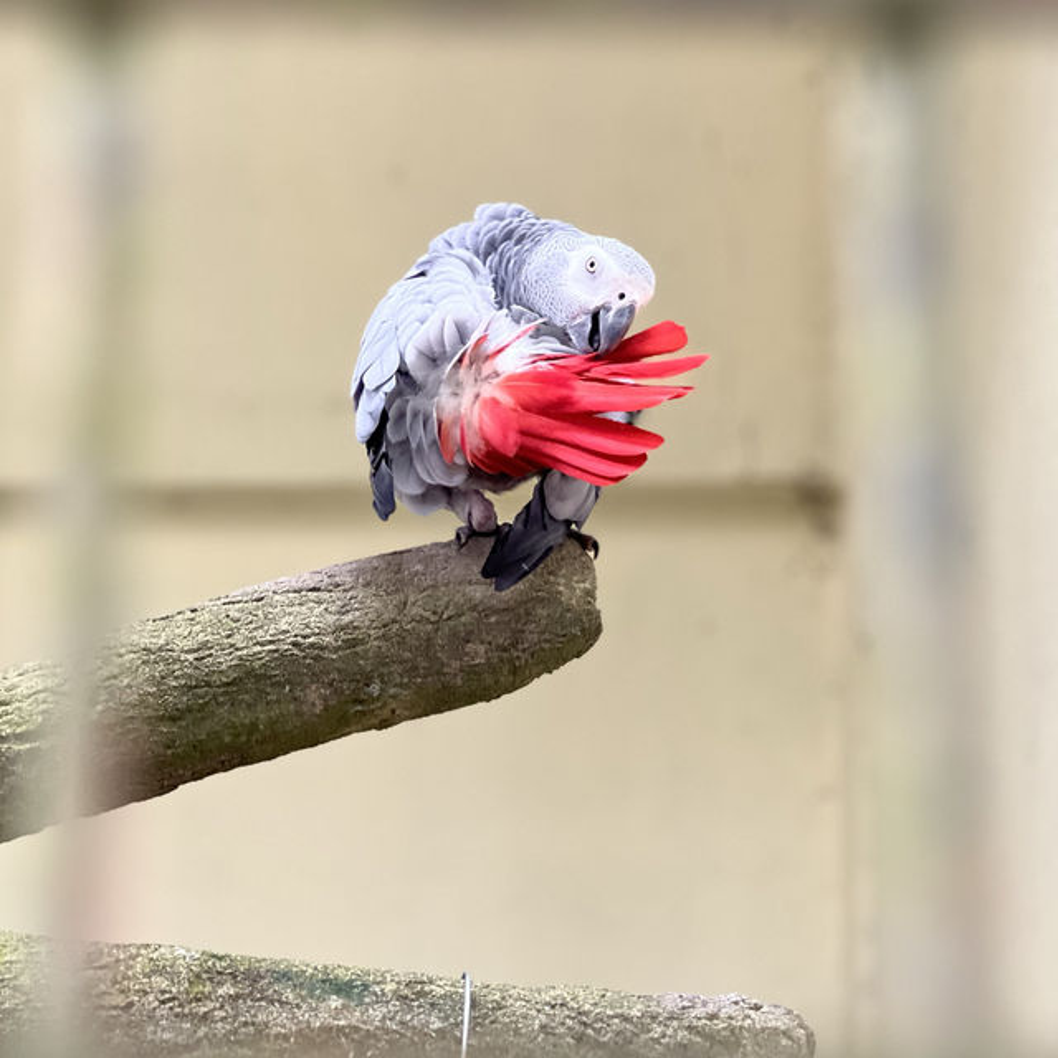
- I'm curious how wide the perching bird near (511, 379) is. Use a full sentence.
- In reality, the perching bird near (511, 379) is 0.125 m wide.
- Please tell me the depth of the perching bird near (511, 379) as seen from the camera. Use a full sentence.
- The camera is separated from the perching bird near (511, 379) by 0.719 m.
